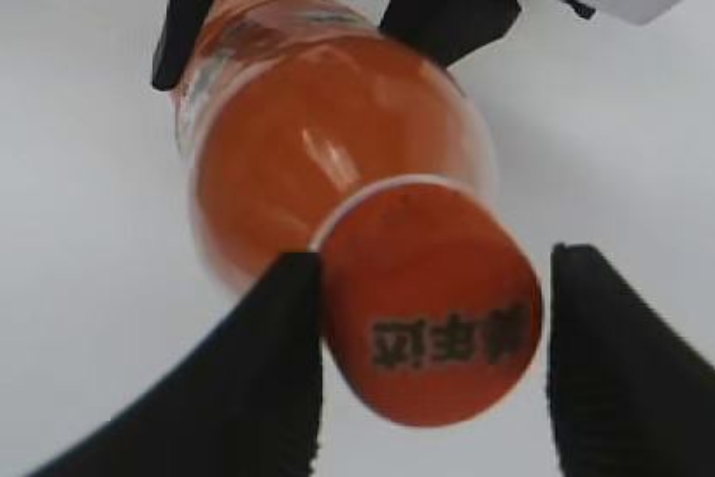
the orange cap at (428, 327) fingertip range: 0.012 m
